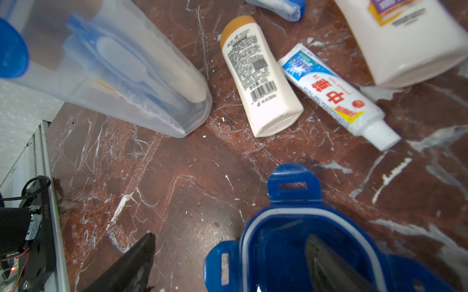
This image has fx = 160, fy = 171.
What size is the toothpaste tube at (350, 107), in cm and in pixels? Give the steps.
Actual size ≈ 10.3 cm
Edges: (286, 55), (394, 144)
Apparent size = √((394 - 286)² + (144 - 55)²) = 140 px
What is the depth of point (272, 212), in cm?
11.2
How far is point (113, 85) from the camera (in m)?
0.111
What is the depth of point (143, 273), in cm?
8.4
